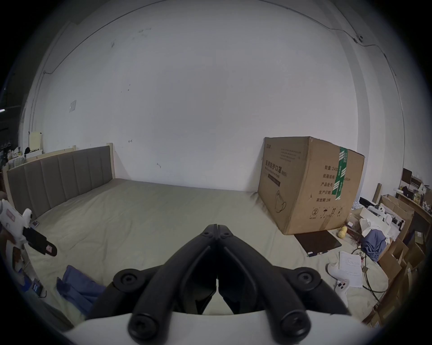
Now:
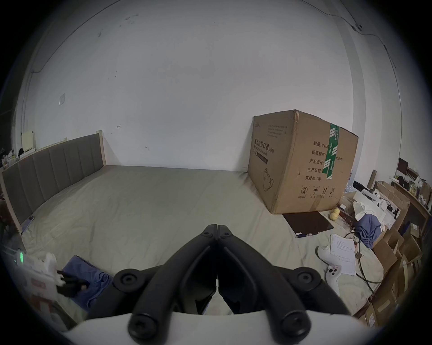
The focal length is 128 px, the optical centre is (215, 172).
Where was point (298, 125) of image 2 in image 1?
[311, 151]
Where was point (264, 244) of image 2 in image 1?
[279, 264]
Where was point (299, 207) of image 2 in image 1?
[309, 227]
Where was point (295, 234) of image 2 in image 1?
[307, 253]
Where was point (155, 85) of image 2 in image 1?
[169, 103]
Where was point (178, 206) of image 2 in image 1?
[194, 228]
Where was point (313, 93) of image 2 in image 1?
[321, 113]
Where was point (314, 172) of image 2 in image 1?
[324, 194]
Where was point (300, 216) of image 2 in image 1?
[311, 235]
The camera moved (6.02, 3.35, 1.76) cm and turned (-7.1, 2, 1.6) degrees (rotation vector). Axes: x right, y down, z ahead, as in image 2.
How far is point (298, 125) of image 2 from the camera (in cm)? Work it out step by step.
Match in image 1: (311, 151)
Lens distortion: too large to triangulate
Depth ≈ 42.5 cm
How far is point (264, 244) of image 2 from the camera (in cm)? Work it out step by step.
Match in image 1: (279, 264)
Lens distortion: too large to triangulate
Depth ≈ 40.3 cm
